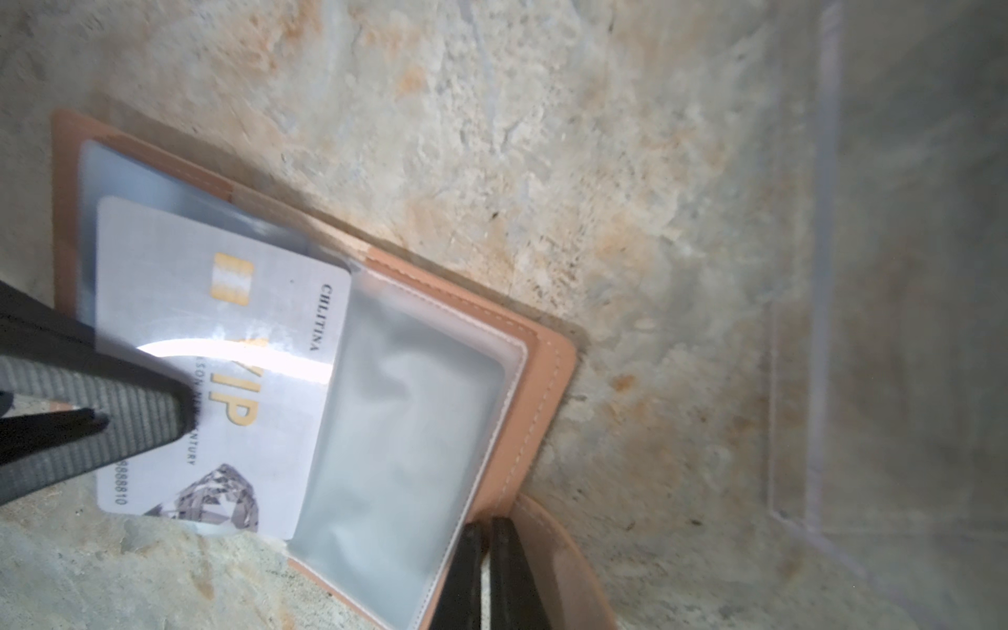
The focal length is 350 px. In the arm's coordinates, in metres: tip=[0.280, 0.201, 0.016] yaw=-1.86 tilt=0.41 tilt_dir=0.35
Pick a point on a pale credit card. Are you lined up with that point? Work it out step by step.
Pale credit card: at (230, 327)
Going straight down, the gripper lands at: (497, 519)
Offset right in the picture: about -0.069 m
Offset up in the picture: about 0.052 m
Picture right, in the arm's axes = (cos(yaw), sin(yaw)) = (cos(-1.86), sin(-1.86)) = (-0.285, -0.958)
Picture up, in the arm's axes = (-sin(yaw), cos(yaw)) = (0.958, -0.285)
Move = offset right * picture right + offset up * picture up = -0.069 * (-0.285, -0.958) + 0.052 * (0.958, -0.285) = (0.069, 0.051) m
Target = tip + move = (0.280, 0.201) + (0.069, 0.051) = (0.349, 0.252) m
Distance to move = sqrt(0.069^2 + 0.051^2) = 0.086 m
Lined up (within 0.02 m)? 0.086 >= 0.02, so no
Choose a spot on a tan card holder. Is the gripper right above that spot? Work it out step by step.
Tan card holder: at (550, 348)
Going straight down, the gripper lands at: (497, 519)
Offset right in the picture: about 0.015 m
Offset up in the picture: about 0.048 m
Picture right, in the arm's axes = (cos(yaw), sin(yaw)) = (cos(-1.86), sin(-1.86)) = (-0.285, -0.958)
Picture up, in the arm's axes = (-sin(yaw), cos(yaw)) = (0.958, -0.285)
Move = offset right * picture right + offset up * picture up = 0.015 * (-0.285, -0.958) + 0.048 * (0.958, -0.285) = (0.042, -0.028) m
Target = tip + move = (0.280, 0.201) + (0.042, -0.028) = (0.322, 0.173) m
Distance to move = sqrt(0.042^2 + (-0.028)^2) = 0.050 m
Lined up (within 0.02 m)? 0.050 >= 0.02, so no
